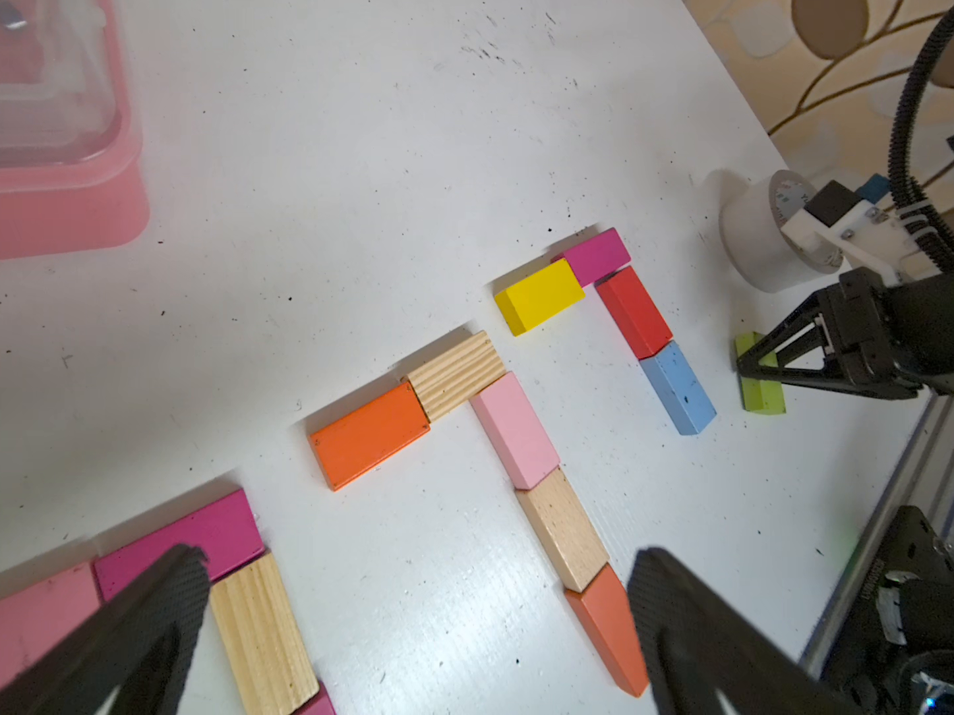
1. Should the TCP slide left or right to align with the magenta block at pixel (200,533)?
left
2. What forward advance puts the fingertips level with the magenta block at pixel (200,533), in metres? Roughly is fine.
roughly 0.07 m
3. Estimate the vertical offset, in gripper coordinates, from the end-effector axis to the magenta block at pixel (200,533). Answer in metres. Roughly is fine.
down by 0.08 m
